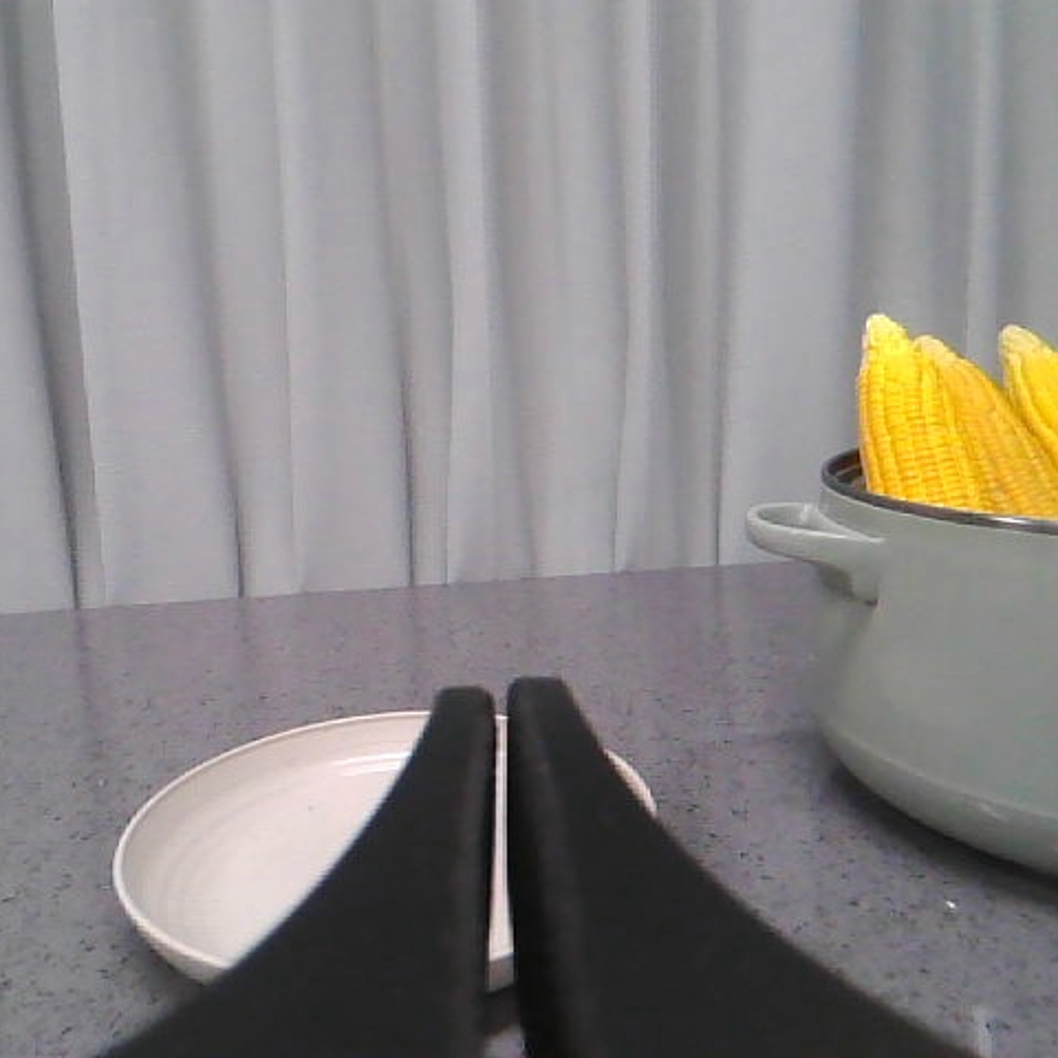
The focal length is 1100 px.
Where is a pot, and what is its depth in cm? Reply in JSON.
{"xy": [1021, 671], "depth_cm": 36.8}
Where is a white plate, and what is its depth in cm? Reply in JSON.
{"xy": [234, 843], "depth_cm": 42.8}
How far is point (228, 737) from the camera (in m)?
0.561
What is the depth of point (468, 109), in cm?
77.3
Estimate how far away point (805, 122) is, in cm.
80.7
